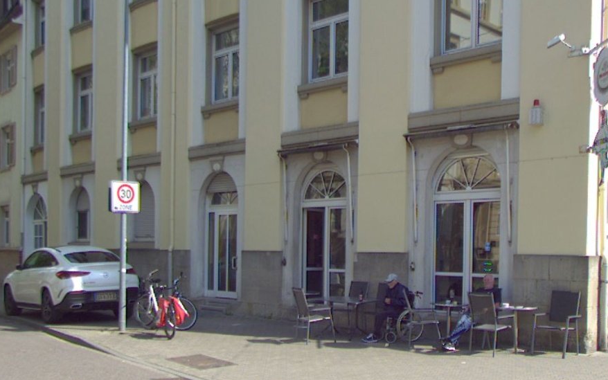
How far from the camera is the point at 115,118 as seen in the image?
2130 cm

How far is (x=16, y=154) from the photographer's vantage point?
27.5 meters

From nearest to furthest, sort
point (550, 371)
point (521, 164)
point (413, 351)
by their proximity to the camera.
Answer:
point (550, 371)
point (413, 351)
point (521, 164)

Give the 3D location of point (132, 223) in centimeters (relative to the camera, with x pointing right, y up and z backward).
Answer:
(-521, -100, -2090)

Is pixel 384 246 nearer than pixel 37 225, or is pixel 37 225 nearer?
pixel 384 246

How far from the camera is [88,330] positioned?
13.7m

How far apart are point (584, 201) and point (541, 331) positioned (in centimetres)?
220

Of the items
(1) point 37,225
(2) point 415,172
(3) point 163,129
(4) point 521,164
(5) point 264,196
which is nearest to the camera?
(4) point 521,164

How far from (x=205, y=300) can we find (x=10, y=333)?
17.8 feet

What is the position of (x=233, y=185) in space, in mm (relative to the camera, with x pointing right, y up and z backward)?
(-1838, 92, -17901)

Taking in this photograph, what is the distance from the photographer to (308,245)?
1949 centimetres

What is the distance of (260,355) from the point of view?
11.0 m

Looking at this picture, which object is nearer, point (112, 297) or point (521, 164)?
point (521, 164)

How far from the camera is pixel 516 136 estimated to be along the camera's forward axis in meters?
12.3

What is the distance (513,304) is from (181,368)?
5433 mm

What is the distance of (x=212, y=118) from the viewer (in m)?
18.5

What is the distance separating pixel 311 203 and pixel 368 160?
2.17 meters

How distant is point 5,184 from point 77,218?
6.88 m

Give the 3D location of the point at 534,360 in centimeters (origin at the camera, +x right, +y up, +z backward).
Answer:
(345, -245, -1010)

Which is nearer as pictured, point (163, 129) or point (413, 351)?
point (413, 351)

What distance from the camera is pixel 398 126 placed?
1399 cm

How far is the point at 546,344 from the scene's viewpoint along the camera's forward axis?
11.4 metres

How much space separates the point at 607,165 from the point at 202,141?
10.6m
